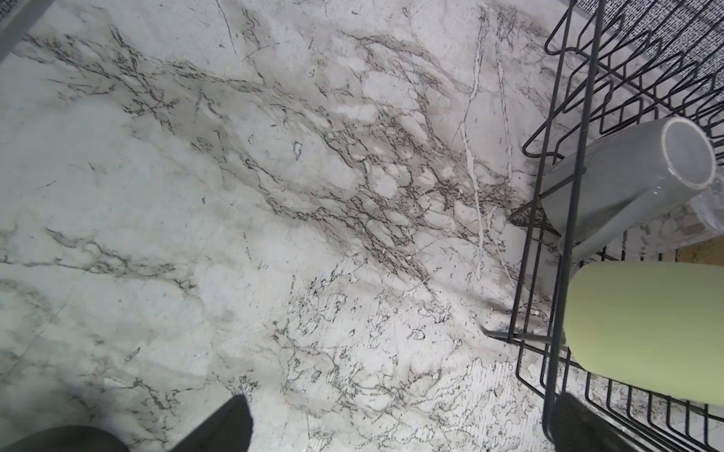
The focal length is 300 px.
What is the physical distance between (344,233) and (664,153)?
0.789 feet

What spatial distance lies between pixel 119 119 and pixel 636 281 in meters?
0.38

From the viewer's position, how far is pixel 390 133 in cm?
29.8

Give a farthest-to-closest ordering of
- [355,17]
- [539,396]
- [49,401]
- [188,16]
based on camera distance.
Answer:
[355,17]
[188,16]
[539,396]
[49,401]

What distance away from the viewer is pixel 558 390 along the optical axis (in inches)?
10.51

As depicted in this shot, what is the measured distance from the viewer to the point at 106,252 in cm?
23.5

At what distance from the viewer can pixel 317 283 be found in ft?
0.83

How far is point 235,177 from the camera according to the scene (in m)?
0.26

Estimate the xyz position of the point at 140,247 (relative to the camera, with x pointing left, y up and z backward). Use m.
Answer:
(0.159, -0.015, -0.240)

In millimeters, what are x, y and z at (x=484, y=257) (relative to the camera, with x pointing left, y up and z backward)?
(-121, -29, -285)

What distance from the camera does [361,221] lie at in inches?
10.75

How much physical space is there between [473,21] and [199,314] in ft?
1.30

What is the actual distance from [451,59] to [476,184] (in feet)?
0.45

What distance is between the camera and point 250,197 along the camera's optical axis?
0.26 meters

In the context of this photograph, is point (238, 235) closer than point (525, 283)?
Yes

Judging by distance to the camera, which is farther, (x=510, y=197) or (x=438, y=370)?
(x=510, y=197)

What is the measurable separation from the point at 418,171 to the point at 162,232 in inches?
8.53

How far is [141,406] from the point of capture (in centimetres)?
21.8

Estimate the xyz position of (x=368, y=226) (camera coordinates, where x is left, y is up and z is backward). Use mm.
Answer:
(-8, 0, -273)

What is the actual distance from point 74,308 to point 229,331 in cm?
9.7

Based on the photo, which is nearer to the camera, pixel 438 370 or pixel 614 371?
pixel 614 371

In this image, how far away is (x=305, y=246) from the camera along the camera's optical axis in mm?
260

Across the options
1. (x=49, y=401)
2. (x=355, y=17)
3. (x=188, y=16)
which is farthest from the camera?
(x=355, y=17)
